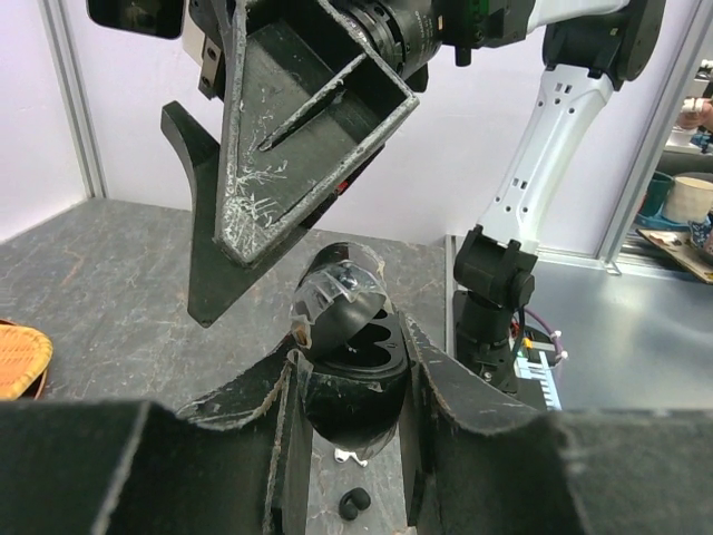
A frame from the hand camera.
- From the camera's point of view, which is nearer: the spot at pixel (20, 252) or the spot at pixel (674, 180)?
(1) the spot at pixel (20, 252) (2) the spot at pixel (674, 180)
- 1
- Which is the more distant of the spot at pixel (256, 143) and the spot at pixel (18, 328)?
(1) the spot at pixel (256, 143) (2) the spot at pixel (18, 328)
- 2
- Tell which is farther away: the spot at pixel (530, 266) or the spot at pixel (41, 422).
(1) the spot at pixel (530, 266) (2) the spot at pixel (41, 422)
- 1
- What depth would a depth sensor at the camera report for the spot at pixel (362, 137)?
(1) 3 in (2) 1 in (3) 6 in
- 3
